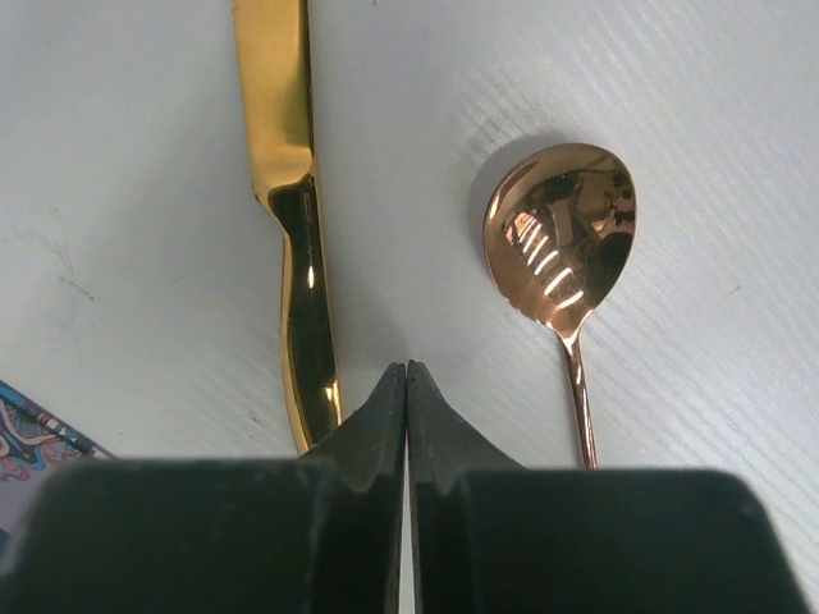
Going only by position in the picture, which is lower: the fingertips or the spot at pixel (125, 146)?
The fingertips are lower in the picture.
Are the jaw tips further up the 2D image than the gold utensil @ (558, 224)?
No.
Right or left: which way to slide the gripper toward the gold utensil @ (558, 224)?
Right, that's it.
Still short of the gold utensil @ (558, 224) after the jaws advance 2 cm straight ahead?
No
